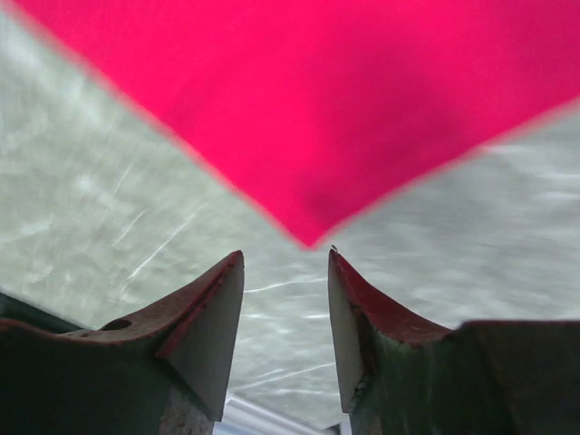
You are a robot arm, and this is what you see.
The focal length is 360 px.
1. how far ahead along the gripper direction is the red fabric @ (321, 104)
About 68 mm along the axis.
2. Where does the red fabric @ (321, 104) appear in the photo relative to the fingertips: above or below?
The red fabric @ (321, 104) appears above the fingertips in the photo.
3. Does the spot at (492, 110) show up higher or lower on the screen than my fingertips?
In the image, the spot at (492, 110) appears higher than the fingertips.
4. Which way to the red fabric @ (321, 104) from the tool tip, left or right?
Going by the photo, right.
